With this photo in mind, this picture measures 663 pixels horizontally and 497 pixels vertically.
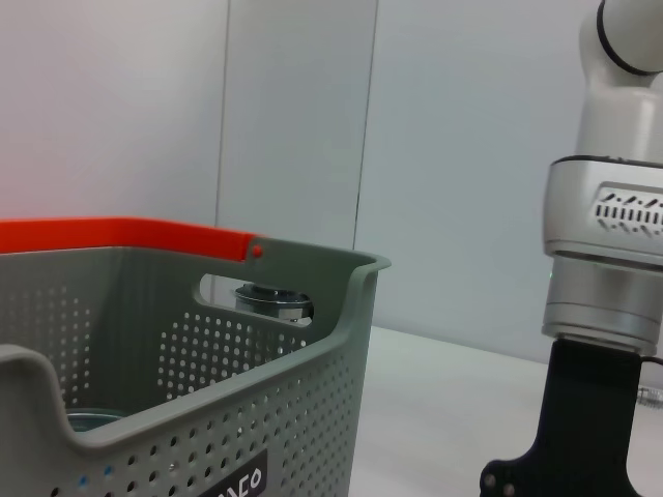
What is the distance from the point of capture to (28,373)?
182mm

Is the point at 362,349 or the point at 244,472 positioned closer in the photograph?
the point at 244,472

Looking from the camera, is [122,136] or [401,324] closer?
[122,136]

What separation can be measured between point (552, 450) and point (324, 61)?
0.63 m

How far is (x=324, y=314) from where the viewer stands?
456 mm

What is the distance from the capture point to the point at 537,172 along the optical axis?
2.883 ft

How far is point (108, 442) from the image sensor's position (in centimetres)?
20.9

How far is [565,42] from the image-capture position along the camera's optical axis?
0.85 meters

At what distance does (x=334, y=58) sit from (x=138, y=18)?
1.222 ft

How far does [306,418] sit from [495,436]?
1.187 feet

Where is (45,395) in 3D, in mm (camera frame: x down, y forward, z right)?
(42, 187, -82)

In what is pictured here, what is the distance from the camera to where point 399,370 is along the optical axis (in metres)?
0.81

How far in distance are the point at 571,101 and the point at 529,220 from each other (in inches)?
6.53

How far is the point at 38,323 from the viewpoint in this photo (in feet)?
1.55

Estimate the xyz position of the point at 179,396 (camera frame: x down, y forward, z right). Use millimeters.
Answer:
(118, 524, -120)

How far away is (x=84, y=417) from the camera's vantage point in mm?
393

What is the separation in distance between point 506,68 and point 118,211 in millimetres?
586

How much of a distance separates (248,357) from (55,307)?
0.15 metres

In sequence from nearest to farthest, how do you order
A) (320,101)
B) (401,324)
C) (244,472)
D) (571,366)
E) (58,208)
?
(244,472)
(571,366)
(58,208)
(320,101)
(401,324)

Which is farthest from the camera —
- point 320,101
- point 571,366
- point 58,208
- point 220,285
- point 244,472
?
point 320,101

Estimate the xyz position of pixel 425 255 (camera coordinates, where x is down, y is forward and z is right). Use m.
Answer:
(0.003, 0.975, 0.155)

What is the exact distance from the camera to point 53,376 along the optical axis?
0.19m

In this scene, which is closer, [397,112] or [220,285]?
[220,285]
